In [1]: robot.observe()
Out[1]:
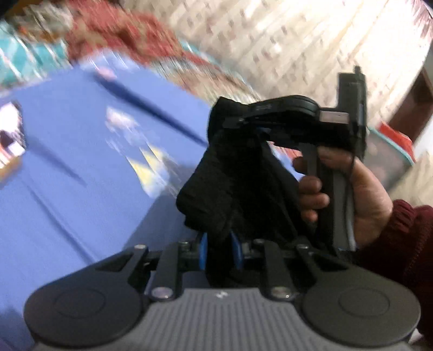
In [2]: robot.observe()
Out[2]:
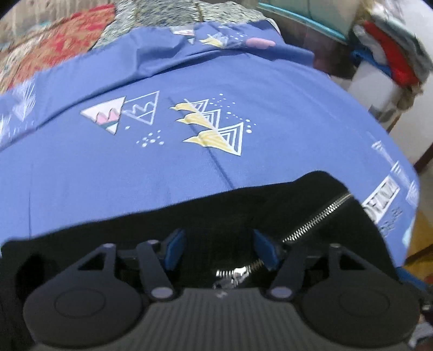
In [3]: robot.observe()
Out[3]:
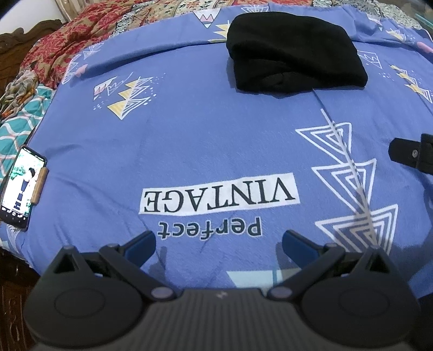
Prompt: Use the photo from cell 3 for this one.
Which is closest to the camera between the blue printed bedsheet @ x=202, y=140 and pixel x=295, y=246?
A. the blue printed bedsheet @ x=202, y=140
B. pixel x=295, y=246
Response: B. pixel x=295, y=246

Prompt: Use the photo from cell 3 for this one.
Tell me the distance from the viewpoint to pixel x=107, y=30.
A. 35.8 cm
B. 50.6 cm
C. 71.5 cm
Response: B. 50.6 cm

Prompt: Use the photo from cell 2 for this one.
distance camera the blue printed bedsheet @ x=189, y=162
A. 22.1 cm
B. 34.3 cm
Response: A. 22.1 cm

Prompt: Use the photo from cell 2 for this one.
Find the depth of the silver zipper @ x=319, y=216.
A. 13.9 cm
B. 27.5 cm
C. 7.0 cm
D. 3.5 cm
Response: A. 13.9 cm

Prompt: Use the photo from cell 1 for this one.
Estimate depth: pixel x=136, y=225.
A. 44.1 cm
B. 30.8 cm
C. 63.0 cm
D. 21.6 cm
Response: D. 21.6 cm

